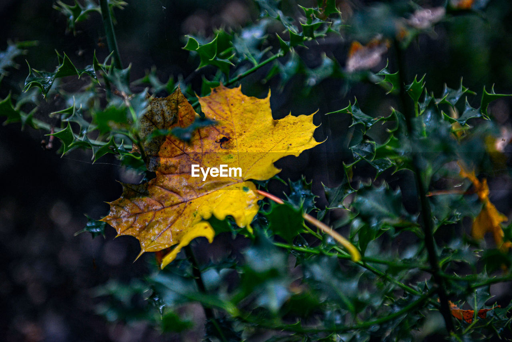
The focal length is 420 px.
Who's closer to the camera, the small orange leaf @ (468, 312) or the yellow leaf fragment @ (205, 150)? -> the yellow leaf fragment
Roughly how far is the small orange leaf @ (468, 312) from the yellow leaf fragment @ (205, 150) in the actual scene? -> approximately 9.7 in
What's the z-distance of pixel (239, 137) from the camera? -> approximately 11.2 in
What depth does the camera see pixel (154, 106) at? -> approximately 10.6 in
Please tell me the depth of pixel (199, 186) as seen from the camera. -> approximately 11.0 in
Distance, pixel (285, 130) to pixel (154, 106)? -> approximately 3.5 in
